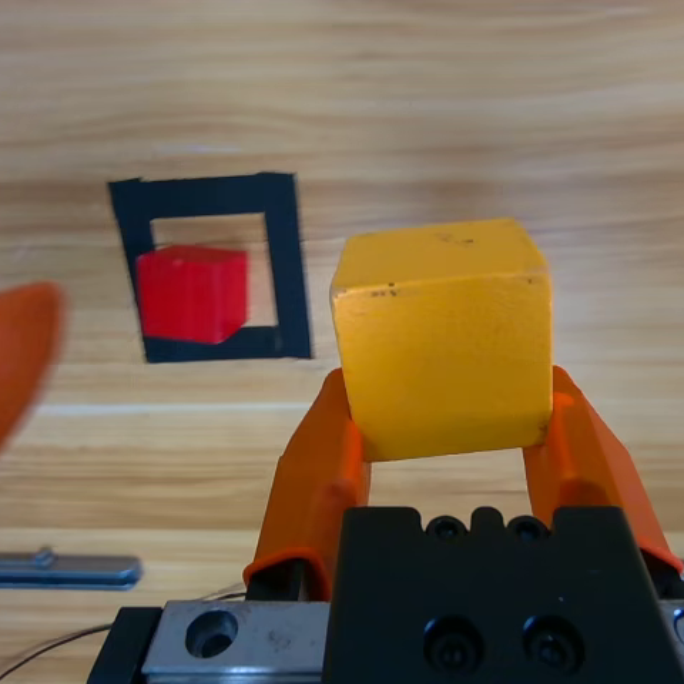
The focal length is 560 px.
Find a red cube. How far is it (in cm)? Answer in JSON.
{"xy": [191, 291], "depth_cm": 26.5}
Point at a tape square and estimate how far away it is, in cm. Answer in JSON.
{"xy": [285, 270], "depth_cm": 30.5}
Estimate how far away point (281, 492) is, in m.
0.103
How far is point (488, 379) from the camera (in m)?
0.118
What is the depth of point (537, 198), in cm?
28.4
